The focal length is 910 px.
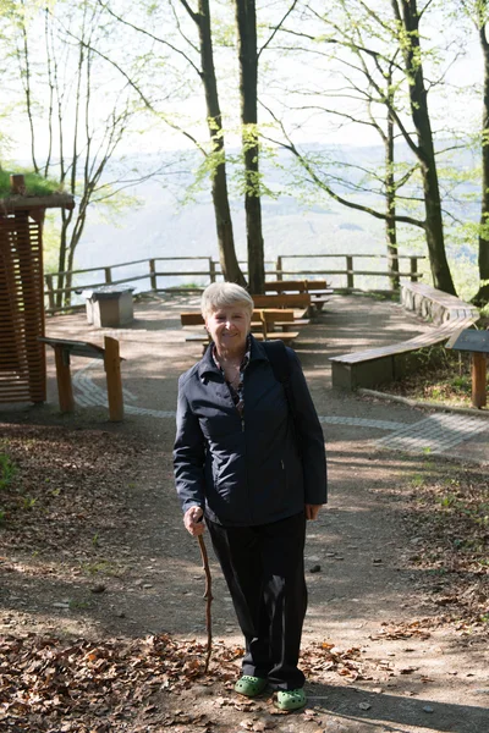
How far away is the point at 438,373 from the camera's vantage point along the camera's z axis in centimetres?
1277

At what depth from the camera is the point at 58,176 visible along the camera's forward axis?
32.5m

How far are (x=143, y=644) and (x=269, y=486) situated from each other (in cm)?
145

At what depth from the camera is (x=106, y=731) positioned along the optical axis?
3.55 meters

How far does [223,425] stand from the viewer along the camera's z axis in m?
3.54

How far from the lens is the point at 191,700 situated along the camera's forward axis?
149 inches

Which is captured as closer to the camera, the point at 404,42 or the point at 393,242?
the point at 404,42

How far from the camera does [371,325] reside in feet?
60.7

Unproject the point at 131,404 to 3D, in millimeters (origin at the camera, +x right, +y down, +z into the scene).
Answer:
(-1501, 511, 12109)

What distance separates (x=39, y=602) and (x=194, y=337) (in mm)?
9539

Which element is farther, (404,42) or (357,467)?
(404,42)

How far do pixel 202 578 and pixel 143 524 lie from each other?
1.35 meters

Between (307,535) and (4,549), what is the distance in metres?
2.21

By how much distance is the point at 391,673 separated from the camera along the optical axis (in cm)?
407

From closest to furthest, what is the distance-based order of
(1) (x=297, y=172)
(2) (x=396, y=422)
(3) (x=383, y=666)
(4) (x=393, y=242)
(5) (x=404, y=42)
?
(3) (x=383, y=666) < (2) (x=396, y=422) < (5) (x=404, y=42) < (1) (x=297, y=172) < (4) (x=393, y=242)

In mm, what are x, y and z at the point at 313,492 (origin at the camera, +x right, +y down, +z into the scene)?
(273, 500, 3602)

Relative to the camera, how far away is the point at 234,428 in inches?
139

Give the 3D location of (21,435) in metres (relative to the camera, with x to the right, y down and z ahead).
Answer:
(-2.51, 0.78, 10.26)

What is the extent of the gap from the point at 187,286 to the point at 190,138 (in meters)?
6.17

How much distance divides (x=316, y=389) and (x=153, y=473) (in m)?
4.16

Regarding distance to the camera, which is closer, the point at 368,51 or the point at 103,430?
the point at 103,430

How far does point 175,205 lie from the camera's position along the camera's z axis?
30156 mm

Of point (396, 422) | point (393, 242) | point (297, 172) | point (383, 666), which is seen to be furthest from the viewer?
point (393, 242)
